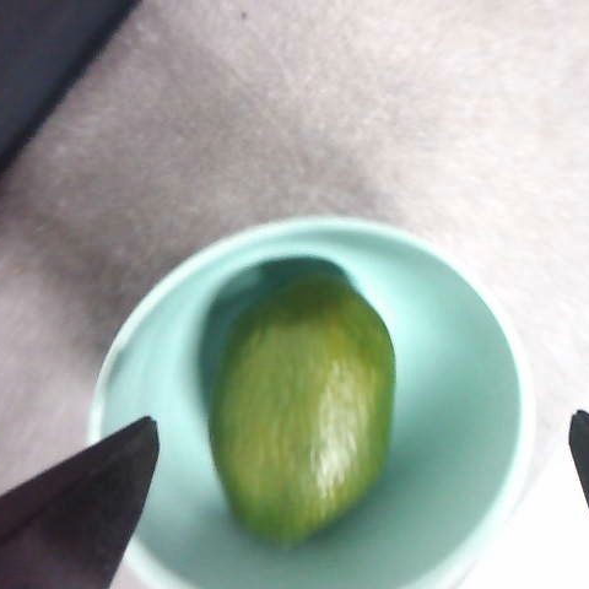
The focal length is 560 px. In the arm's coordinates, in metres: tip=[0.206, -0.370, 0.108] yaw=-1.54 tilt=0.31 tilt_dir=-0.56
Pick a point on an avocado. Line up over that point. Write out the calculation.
Avocado: at (302, 404)
Going straight down, the gripper lands at: (346, 384)
Gap right in the picture ≈ -0.013 m
Gap up in the picture ≈ -0.006 m
Picture right, in the arm's axes = (cos(yaw), sin(yaw)) = (cos(-1.54), sin(-1.54)) = (0.031, -1.000)
Picture up, in the arm's axes = (-sin(yaw), cos(yaw)) = (1.000, 0.031)
Move = gap right * picture right + gap up * picture up = -0.013 * (0.031, -1.000) + (-0.006) * (1.000, 0.031) = (-0.006, 0.013) m
Goal = tip + move = (0.206, -0.370) + (-0.006, 0.013) = (0.200, -0.357) m
Distance to move = sqrt((-0.006)^2 + 0.013^2) = 0.014 m
Already lined up (within 0.02 m)? 0.014 < 0.02, so yes
